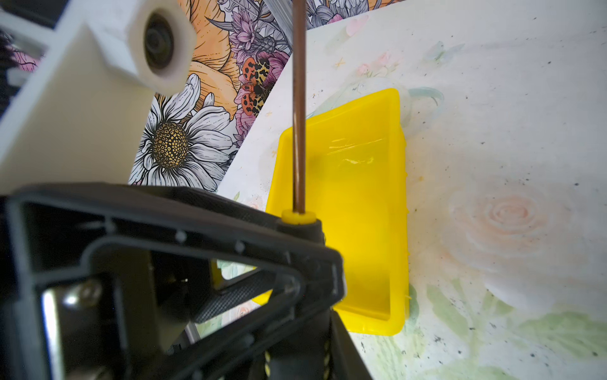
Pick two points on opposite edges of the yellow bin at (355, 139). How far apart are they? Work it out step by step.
Actual span ~ 24.2 cm
Opposite edges: (354, 100), (359, 332)
Apparent span = sqrt((359 - 354)**2 + (332 - 100)**2) = 232 px
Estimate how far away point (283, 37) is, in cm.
62.3
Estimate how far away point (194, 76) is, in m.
0.508
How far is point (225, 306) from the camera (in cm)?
11.0
